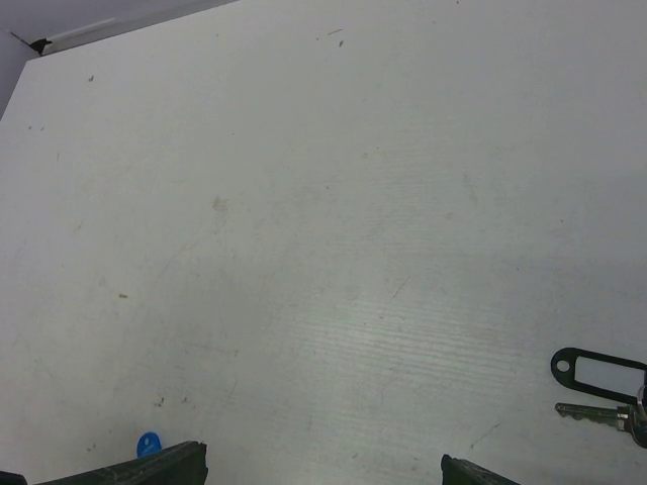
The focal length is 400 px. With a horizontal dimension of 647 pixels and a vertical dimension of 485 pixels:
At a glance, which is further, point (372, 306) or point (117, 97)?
point (117, 97)

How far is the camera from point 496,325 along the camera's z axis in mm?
223

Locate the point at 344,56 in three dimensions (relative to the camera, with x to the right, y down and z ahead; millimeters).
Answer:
(18, -145, 310)

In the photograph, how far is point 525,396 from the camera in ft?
0.688

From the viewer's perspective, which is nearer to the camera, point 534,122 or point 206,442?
point 534,122

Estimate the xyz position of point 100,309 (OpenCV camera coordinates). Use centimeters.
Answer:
(-21.0, 6.5, 37.6)

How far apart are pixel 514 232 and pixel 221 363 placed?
22.3cm

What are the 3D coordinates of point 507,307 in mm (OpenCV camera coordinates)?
(105, 37, 222)

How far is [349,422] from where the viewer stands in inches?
9.79

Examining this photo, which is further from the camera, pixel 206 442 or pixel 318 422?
pixel 206 442

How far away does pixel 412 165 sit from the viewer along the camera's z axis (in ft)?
0.871

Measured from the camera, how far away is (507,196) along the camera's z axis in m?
0.234

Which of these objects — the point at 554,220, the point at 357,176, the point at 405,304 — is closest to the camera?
the point at 554,220

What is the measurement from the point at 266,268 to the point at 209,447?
5.42 inches

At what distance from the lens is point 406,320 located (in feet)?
0.808

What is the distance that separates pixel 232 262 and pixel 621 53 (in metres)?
0.286

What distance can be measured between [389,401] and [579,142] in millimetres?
186

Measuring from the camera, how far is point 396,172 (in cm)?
27.0

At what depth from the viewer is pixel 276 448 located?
0.876 feet

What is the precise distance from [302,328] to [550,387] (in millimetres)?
151

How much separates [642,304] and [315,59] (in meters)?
0.274

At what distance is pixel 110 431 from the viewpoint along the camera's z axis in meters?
0.337

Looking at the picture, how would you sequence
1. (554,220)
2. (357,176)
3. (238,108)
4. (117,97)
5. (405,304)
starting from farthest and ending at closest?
(117,97) → (238,108) → (357,176) → (405,304) → (554,220)
